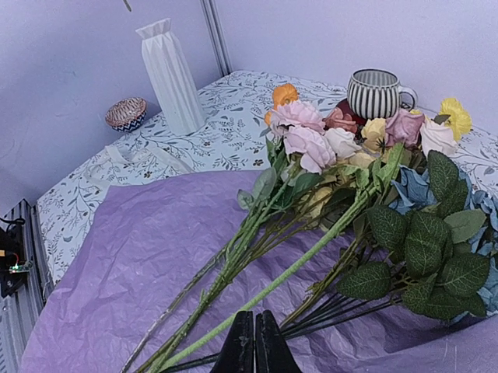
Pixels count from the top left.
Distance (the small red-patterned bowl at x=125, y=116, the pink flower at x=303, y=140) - 50.6 centimeters.
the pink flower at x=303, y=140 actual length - 6.0 centimeters.
